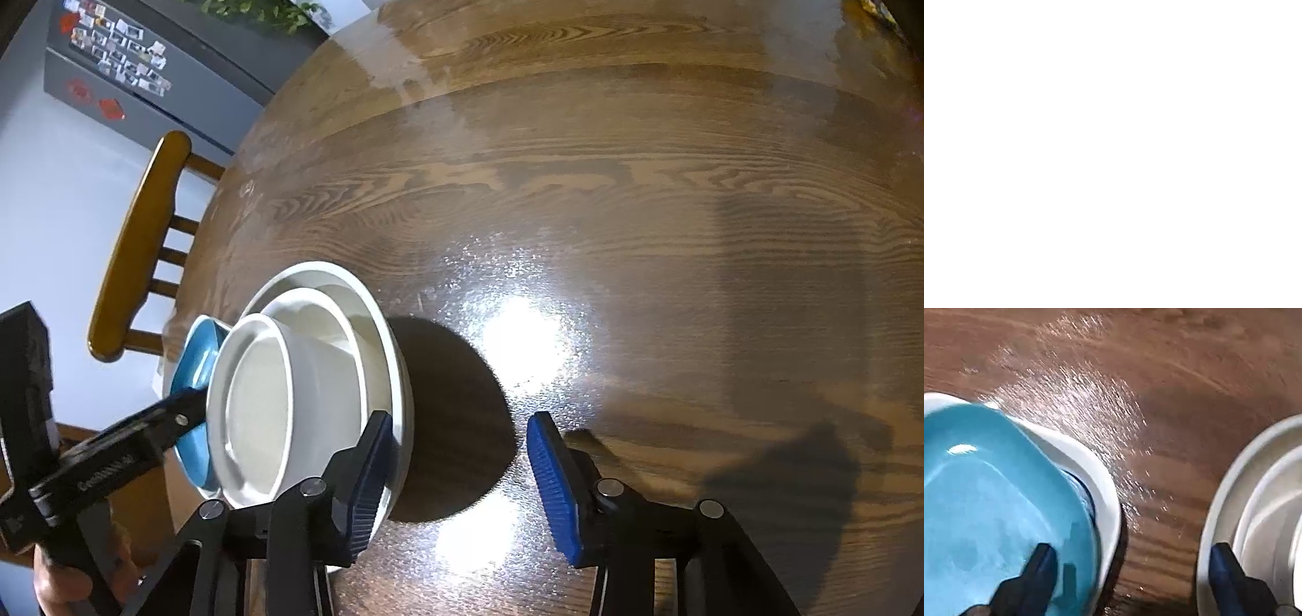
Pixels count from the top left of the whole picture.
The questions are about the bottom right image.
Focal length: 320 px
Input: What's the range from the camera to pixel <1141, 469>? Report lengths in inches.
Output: Around 6.7 inches.
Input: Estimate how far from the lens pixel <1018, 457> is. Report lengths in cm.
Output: Around 14.3 centimetres.
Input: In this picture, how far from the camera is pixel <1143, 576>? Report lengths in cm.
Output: Around 15.5 centimetres.
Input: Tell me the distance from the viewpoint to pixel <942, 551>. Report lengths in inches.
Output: Around 5.5 inches.
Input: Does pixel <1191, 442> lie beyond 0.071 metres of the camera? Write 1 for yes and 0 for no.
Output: 1
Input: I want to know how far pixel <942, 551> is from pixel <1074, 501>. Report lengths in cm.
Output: Around 7.7 centimetres.
